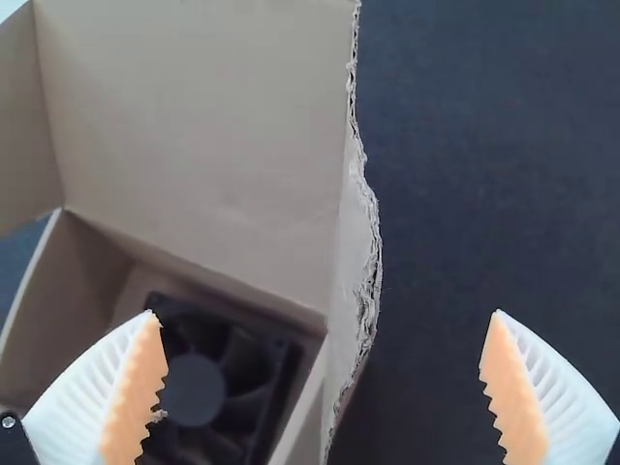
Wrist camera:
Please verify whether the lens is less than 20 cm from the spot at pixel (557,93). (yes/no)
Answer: No.
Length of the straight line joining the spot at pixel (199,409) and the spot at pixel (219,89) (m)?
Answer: My estimate is 0.176 m.
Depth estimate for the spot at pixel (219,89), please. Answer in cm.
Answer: I'd say 17.1 cm.
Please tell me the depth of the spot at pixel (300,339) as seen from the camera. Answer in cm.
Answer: About 30.2 cm.
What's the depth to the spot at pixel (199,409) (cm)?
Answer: 27.1 cm or so.
